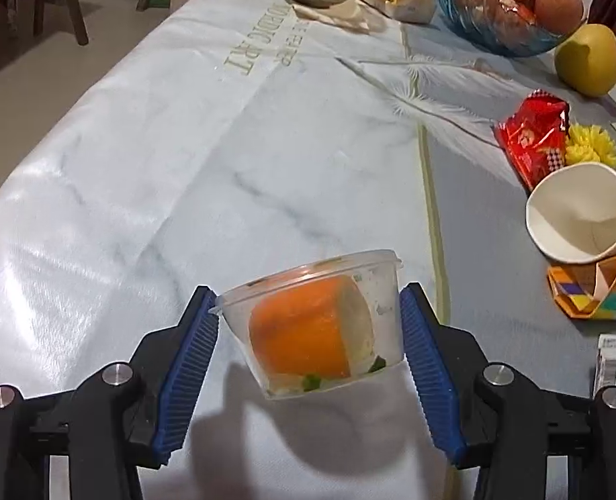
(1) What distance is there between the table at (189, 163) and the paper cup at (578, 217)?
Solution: ~0.232 m
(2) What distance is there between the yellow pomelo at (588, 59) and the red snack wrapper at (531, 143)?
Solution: ~0.415 m
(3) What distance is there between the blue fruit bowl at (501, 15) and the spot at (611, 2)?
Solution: ~0.772 m
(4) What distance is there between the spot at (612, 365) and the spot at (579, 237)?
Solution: ~0.093 m
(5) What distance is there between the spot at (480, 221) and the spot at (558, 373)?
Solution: ~0.105 m
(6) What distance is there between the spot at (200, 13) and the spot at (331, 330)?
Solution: ~0.339 m
